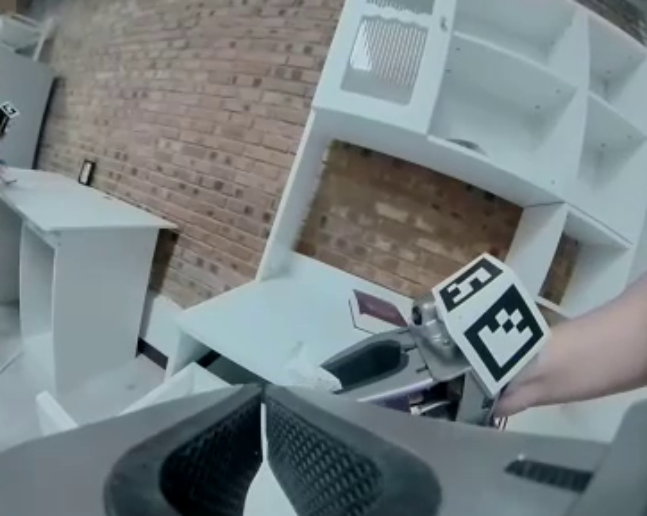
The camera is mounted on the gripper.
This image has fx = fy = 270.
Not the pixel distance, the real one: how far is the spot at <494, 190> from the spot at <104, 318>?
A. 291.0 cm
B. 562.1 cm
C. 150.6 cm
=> C
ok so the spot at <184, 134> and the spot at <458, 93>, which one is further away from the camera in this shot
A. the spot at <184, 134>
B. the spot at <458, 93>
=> A
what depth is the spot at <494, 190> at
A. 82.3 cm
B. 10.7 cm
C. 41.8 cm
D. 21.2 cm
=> A
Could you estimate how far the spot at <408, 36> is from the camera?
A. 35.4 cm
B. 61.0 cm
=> B
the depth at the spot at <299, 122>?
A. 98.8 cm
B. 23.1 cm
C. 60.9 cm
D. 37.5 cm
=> A
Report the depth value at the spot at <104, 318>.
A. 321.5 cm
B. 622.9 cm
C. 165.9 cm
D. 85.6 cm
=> D
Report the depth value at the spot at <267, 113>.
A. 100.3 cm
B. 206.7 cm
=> A
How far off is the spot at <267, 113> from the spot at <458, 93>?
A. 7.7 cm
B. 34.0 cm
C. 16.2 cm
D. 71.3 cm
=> D
